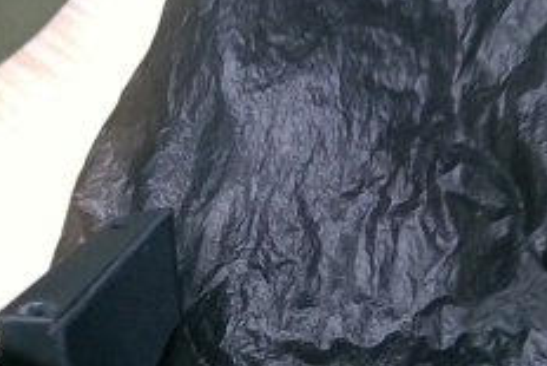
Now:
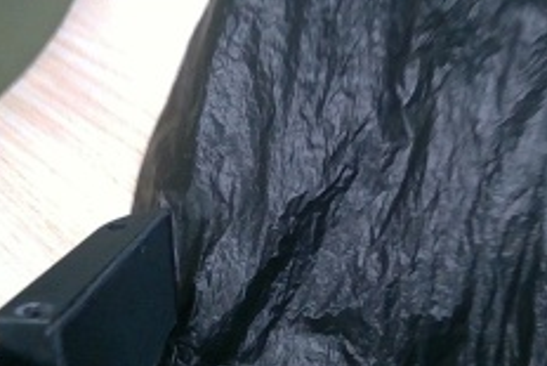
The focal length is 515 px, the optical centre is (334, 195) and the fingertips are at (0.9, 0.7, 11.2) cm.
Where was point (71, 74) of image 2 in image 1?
[79, 34]
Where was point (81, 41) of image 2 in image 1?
[91, 6]
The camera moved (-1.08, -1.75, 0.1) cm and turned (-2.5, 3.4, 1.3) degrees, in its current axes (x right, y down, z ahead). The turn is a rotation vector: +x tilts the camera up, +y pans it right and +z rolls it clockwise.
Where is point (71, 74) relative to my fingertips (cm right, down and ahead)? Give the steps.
In image 1: (79, 34)
Lens distortion: small
Without the rotation = (79, 34) rotated by (2.5, -3.4, -1.3) degrees = (31, 10)
Shift in y = 10 - 74 = -64 px
Pixels from centre = 10 - 195 = -185 px
Depth = (focal length * move down - pixels from centre * move ahead) / shift = (515 * (-1.75) - (-185) * 0.1) / (-64) = (-901.25 - (-18.5)) / (-64) = -882.75 / (-64) = 13.8 cm
Right of the camera = (x - centre x) * depth / focal length = (71 - 334) * 13.8 / 515 = -7.0 cm
Down from the camera = (y - centre y) * depth / focal length = (74 - 195) * 13.8 / 515 = -3.2 cm
From the fingertips = (right, down, depth) - fingertips = (-7.0, -3.2, 13.8) - (0.9, 0.7, 11.2) = (-7.9, -3.9, 2.6) cm
If I closed now, would that point be between the fingertips? no
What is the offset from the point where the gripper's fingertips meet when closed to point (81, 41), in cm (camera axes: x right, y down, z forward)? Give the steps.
In image 1: (91, 6)
Lens distortion: small
Without the rotation = (91, 6) rotated by (2.5, -3.4, -1.3) degrees = (43, -20)
Shift in y = -20 - 41 = -61 px
Pixels from centre = -20 - 195 = -215 px
Depth = (focal length * move down - pixels from centre * move ahead) / shift = (515 * (-1.75) - (-215) * 0.1) / (-61) = (-901.25 - (-21.5)) / (-61) = -879.75 / (-61) = 14.4 cm
Right of the camera = (x - centre x) * depth / focal length = (81 - 334) * 14.4 / 515 = -7.1 cm
Down from the camera = (y - centre y) * depth / focal length = (41 - 195) * 14.4 / 515 = -4.3 cm
From the fingertips = (right, down, depth) - fingertips = (-7.1, -4.3, 14.4) - (0.9, 0.7, 11.2) = (-8.0, -5.0, 3.2) cm
If I closed now, would that point be between the fingertips? no
